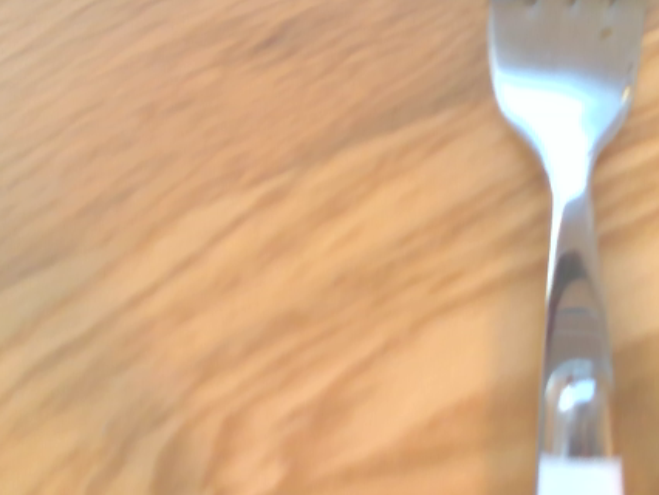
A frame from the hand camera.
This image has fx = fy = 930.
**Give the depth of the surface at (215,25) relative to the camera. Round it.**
16 cm

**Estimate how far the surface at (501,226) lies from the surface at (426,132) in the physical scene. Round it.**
2 cm

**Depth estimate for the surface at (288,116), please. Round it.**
15 cm

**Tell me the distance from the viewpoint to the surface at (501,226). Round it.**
14 cm

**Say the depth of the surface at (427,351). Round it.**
14 cm

